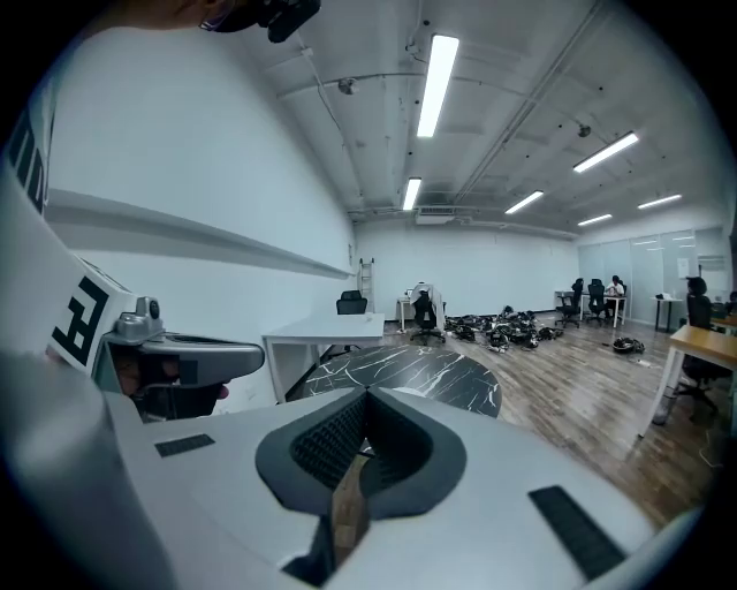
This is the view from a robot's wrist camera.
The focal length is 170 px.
Of pixel (423, 197) and pixel (217, 315), the one nearer the lens is pixel (217, 315).
The depth of pixel (327, 277) is 2.81 m.
The distance between the lens and pixel (448, 330) is 3.69 m.
Pixel (272, 282) is at a depth of 1.43 m.
For pixel (248, 322) versus pixel (518, 340), closer to the camera is pixel (248, 322).
The segment joining pixel (272, 282) and pixel (423, 197) has a length of 4.02 m.
The direct distance between pixel (448, 330) and pixel (217, 315) works out to 3.96 m.
